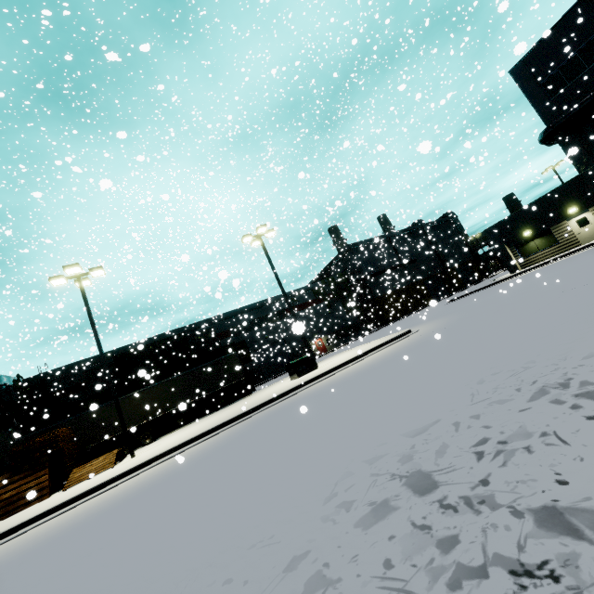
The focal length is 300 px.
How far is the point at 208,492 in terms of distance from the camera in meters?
4.83

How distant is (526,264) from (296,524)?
32563 millimetres

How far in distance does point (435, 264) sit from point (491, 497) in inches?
2577

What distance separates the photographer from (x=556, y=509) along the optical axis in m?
1.73

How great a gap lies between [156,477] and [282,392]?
589 cm

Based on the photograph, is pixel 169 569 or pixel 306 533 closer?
pixel 306 533

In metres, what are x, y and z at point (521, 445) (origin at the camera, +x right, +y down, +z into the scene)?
(1.86, 1.23, 2.46)

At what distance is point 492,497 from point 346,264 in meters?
56.2

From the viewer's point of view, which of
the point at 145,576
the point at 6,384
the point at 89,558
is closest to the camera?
the point at 145,576

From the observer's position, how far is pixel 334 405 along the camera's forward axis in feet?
23.5

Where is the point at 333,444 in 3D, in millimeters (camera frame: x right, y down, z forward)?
(550, 2208, 4457)

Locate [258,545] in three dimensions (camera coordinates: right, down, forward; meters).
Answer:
(-0.35, 2.27, 2.71)

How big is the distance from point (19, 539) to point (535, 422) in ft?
40.7

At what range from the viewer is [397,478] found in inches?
109

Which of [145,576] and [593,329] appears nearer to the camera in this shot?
[145,576]

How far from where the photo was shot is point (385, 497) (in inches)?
101

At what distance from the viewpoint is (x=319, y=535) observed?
8.02 feet

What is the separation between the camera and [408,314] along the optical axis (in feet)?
173

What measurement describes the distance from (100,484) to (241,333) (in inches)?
1275

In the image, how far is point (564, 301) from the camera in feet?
23.9

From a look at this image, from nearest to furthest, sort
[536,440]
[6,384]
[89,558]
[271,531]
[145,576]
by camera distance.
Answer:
[536,440] < [271,531] < [145,576] < [89,558] < [6,384]

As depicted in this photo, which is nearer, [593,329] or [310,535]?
[310,535]

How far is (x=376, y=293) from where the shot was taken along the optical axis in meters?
52.6
